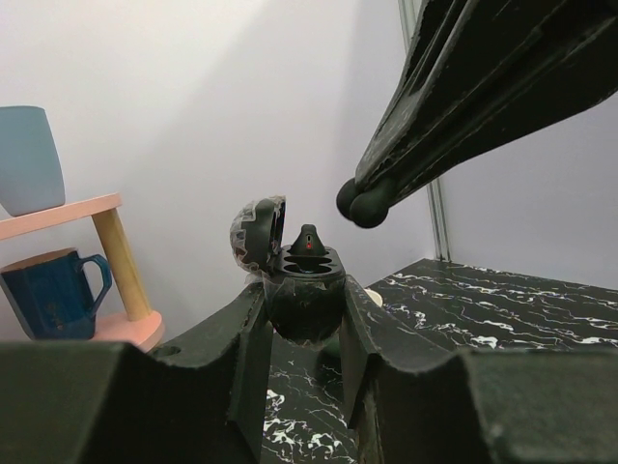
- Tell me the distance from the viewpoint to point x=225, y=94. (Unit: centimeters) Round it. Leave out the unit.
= 70
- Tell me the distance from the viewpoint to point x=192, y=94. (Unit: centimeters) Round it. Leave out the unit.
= 67
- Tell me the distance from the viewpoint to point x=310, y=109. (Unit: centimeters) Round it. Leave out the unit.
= 80
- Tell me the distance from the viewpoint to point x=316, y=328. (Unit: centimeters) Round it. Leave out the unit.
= 12
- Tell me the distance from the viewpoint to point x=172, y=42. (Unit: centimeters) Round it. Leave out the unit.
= 64
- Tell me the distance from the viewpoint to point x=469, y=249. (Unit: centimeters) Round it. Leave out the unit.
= 98
